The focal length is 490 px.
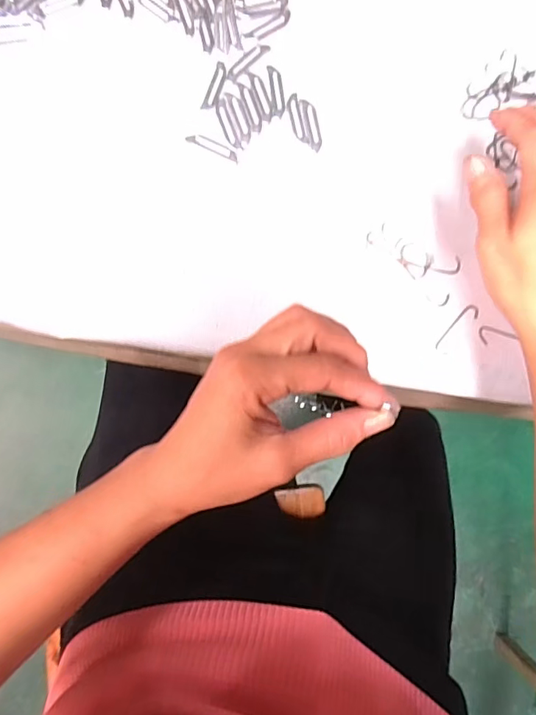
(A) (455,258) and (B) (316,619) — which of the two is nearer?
(B) (316,619)

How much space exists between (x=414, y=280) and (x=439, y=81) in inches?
5.95

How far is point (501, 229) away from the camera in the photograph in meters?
0.274

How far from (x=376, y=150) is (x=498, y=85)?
106mm

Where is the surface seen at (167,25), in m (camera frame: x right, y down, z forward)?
(-0.072, -0.238, 0.352)

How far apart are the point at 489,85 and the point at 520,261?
0.182m

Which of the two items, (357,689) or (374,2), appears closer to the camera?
(357,689)

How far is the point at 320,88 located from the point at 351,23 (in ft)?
0.189

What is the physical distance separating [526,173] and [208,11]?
0.251 meters

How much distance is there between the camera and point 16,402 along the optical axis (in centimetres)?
110.2

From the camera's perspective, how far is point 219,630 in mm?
314

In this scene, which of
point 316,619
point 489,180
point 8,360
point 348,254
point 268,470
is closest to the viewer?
point 268,470

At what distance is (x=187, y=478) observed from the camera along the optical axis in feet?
0.778

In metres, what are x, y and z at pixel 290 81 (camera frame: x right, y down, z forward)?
(0.017, -0.200, 0.355)

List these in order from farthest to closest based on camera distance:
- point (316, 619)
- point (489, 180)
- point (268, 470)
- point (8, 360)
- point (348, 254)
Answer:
point (8, 360) → point (348, 254) → point (316, 619) → point (489, 180) → point (268, 470)

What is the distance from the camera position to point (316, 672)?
0.951 feet

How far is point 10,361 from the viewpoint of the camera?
3.584 feet

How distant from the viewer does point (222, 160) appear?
0.352 m

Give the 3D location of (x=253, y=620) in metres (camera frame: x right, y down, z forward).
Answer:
(-0.009, 0.172, 0.321)

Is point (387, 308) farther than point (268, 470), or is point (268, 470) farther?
point (387, 308)

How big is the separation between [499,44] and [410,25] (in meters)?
0.068

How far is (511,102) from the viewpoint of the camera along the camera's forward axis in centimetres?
36.7

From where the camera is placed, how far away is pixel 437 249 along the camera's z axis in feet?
1.175
